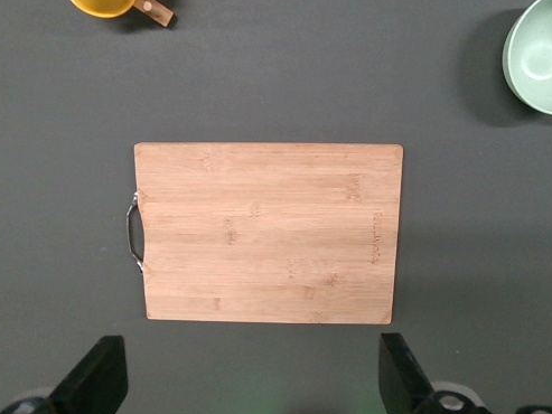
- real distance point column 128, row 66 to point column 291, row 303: 14.4 inches
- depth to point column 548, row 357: 23.4 inches
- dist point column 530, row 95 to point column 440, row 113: 3.9 inches
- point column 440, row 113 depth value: 20.6 inches
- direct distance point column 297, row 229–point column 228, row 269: 4.1 inches
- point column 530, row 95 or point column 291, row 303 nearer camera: point column 530, row 95
